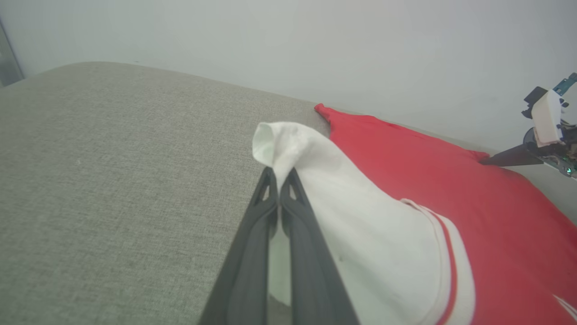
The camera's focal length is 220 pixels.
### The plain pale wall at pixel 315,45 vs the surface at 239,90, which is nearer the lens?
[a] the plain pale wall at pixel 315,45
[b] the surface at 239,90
b

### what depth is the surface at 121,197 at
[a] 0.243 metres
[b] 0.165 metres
b

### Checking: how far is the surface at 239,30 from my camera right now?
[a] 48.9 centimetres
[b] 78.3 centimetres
a

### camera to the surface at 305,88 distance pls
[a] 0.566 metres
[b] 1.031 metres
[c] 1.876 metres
a

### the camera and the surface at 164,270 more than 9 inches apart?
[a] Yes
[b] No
b

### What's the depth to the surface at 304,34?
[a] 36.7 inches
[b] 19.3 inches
b

